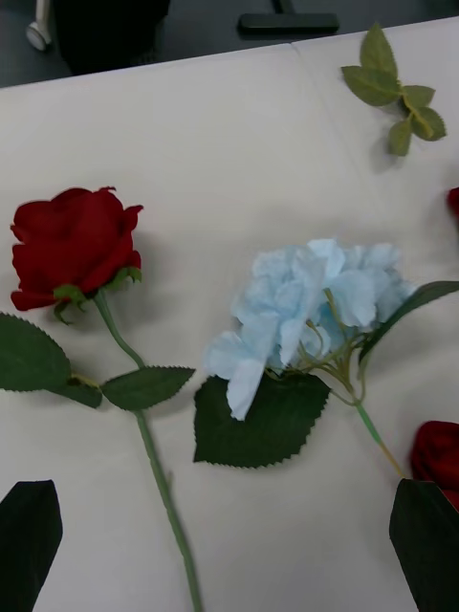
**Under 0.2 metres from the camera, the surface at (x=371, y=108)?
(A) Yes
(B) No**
(B) No

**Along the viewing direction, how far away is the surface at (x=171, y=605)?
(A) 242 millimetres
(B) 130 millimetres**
(A) 242 millimetres

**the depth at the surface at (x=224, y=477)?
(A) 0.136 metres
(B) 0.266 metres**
(B) 0.266 metres

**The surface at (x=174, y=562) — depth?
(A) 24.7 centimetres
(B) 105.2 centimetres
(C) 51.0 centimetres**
(A) 24.7 centimetres

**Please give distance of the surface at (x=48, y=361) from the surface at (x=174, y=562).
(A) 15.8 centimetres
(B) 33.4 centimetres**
(A) 15.8 centimetres

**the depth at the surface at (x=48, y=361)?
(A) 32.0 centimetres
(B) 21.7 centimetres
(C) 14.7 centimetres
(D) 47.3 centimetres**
(B) 21.7 centimetres

